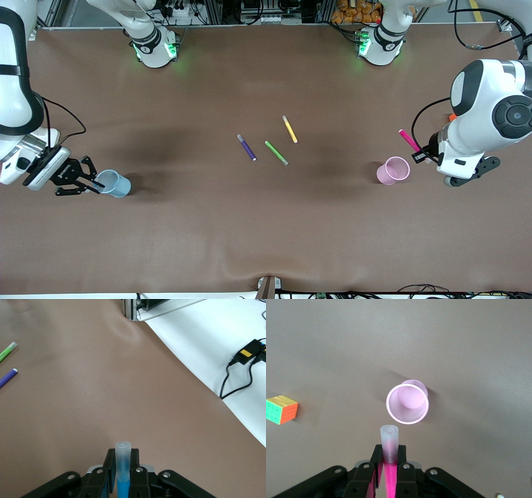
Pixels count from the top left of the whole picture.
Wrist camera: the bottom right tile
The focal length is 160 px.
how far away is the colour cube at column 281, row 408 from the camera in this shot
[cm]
about 45.6 cm
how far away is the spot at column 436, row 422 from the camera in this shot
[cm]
about 44.0 cm
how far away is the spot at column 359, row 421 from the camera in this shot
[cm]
about 48.5 cm
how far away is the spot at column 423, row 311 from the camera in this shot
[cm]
about 37.6 cm
